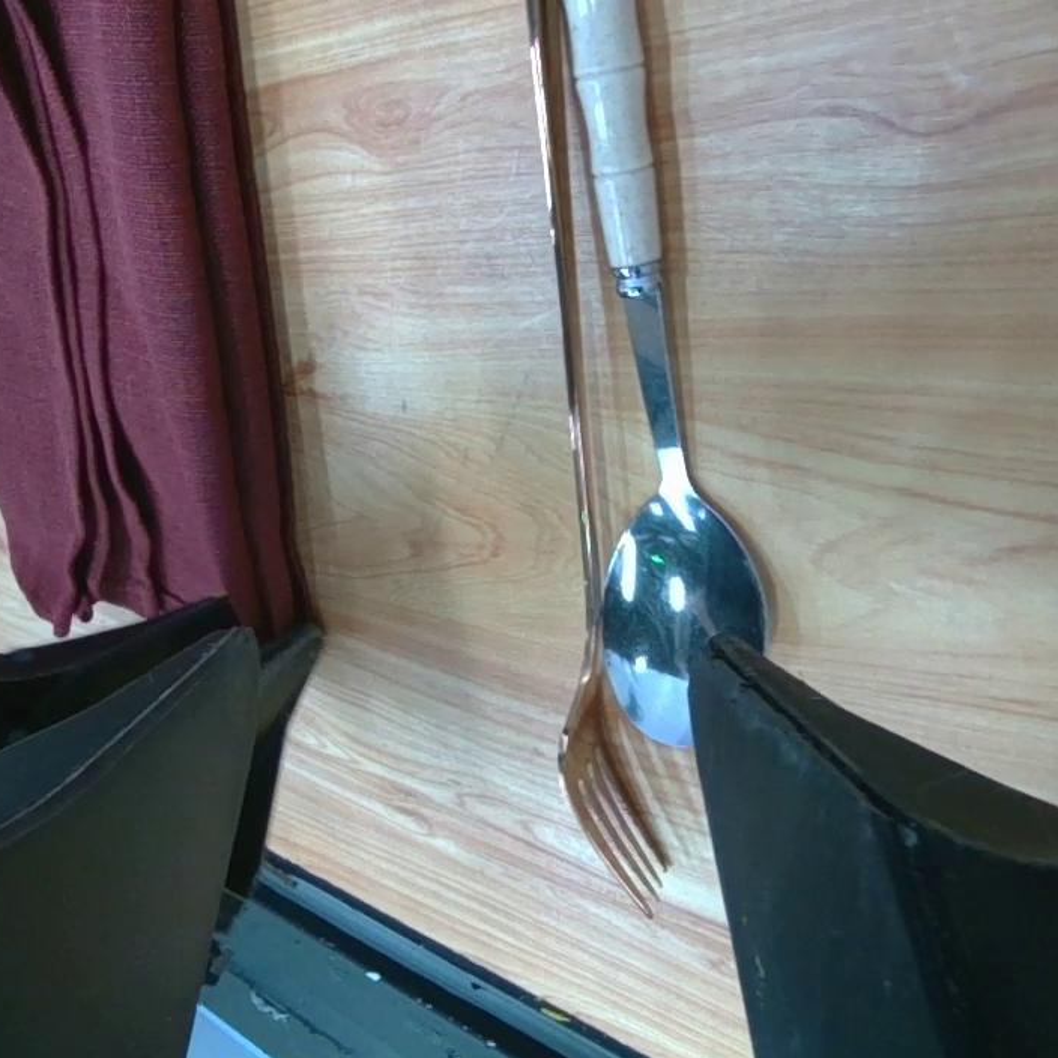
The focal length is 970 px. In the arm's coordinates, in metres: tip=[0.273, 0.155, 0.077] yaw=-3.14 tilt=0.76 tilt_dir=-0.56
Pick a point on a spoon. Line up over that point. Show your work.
Spoon: at (681, 583)
Going straight down, the gripper lands at: (671, 503)
Offset right in the picture ≈ 0.006 m
Offset up in the picture ≈ -0.014 m
Picture right, in the arm's axes = (cos(yaw), sin(yaw)) = (cos(-3.14), sin(-3.14)) = (-1.000, -0.002)
Picture up, in the arm's axes = (-sin(yaw), cos(yaw)) = (0.002, -1.000)
Move = offset right × picture right + offset up × picture up = 0.006 × (-1.000, -0.002) + (-0.014) × (0.002, -1.000) = (-0.006, 0.014) m
Target = tip + move = (0.273, 0.155) + (-0.006, 0.014) = (0.267, 0.169) m
Length of the move = √((-0.006)² + 0.014²) = 0.015 m
Lined up before moving (within 0.02 m)? 0.015 < 0.02, so yes
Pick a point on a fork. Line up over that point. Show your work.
Fork: at (600, 791)
Going straight down, the gripper lands at: (671, 503)
Offset right in the picture ≈ -0.009 m
Offset up in the picture ≈ -0.078 m
Picture right, in the arm's axes = (cos(yaw), sin(yaw)) = (cos(-3.14), sin(-3.14)) = (-1.000, -0.002)
Picture up, in the arm's axes = (-sin(yaw), cos(yaw)) = (0.002, -1.000)
Move = offset right × picture right + offset up × picture up = -0.009 × (-1.000, -0.002) + (-0.078) × (0.002, -1.000) = (0.009, 0.078) m
Target = tip + move = (0.273, 0.155) + (0.009, 0.078) = (0.282, 0.233) m
Length of the move = √(0.009² + 0.078²) = 0.079 m
Lined up before moving (within 0.02 m)? 0.079 ≥ 0.02, so no
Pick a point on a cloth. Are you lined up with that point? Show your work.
Cloth: at (59, 99)
Going straight down, the gripper lands at: (671, 503)
Offset right in the picture ≈ -0.180 m
Offset up in the picture ≈ 0.067 m
Picture right, in the arm's axes = (cos(yaw), sin(yaw)) = (cos(-3.14), sin(-3.14)) = (-1.000, -0.002)
Picture up, in the arm's axes = (-sin(yaw), cos(yaw)) = (0.002, -1.000)
Move = offset right × picture right + offset up × picture up = -0.180 × (-1.000, -0.002) + 0.067 × (0.002, -1.000) = (0.180, -0.067) m
Target = tip + move = (0.273, 0.155) + (0.180, -0.067) = (0.453, 0.088) m
Length of the move = √(0.180² + (-0.067)²) = 0.192 m
Lined up (within 0.02 m)? 0.192 ≥ 0.02, so no
